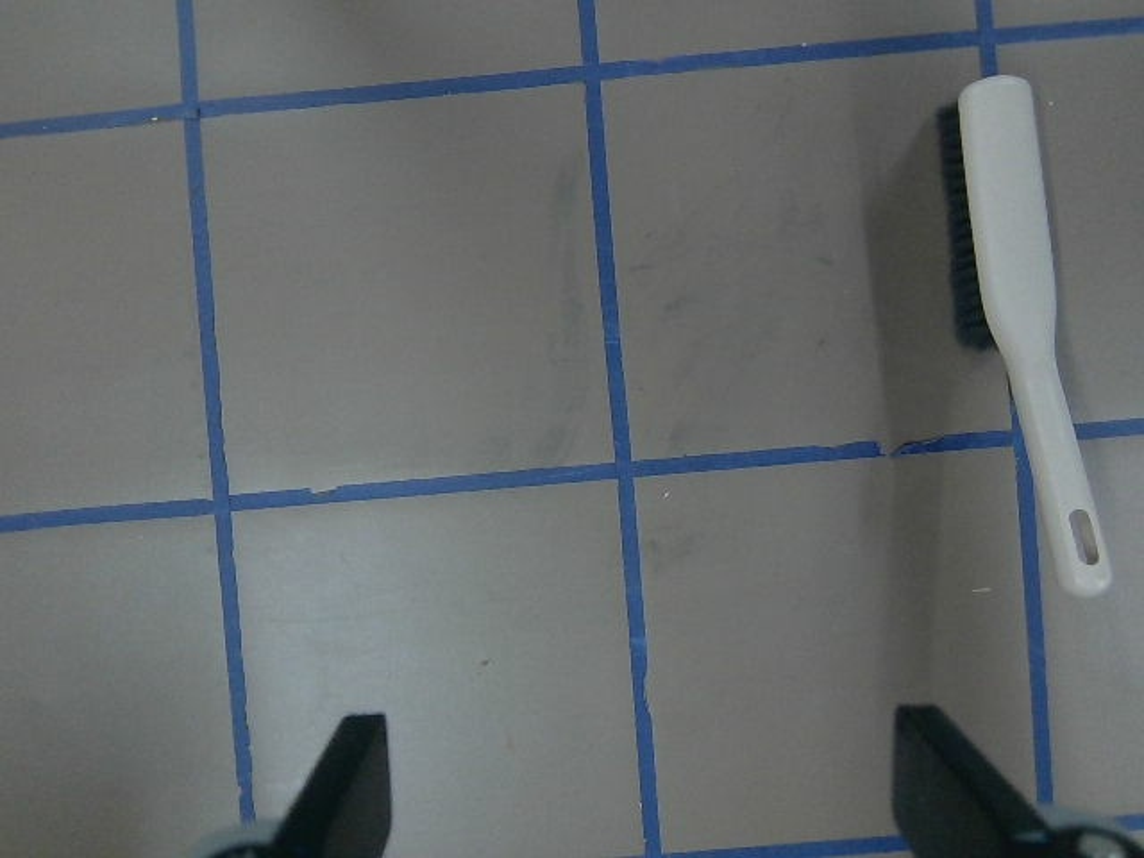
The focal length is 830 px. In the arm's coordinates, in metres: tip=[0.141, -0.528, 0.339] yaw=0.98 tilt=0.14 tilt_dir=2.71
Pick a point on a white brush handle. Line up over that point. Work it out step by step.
White brush handle: at (994, 106)
Spot straight below the gripper: (612, 551)
Error right in the picture ≈ 0.213 m
Error up in the picture ≈ 0.245 m
Picture right, in the arm's axes = (cos(yaw), sin(yaw)) = (cos(0.98), sin(0.98)) = (0.557, 0.830)
Picture up, in the arm's axes = (-sin(yaw), cos(yaw)) = (-0.830, 0.557)
Move = error right × picture right + error up × picture up = 0.213 × (0.557, 0.830) + 0.245 × (-0.830, 0.557) = (-0.085, 0.313) m
Goal = tip + move = (0.141, -0.528) + (-0.085, 0.313) = (0.056, -0.215) m
Distance to move = √((-0.085)² + 0.313²) = 0.324 m
Lined up already (within 0.02 m)? 0.324 ≥ 0.02, so no
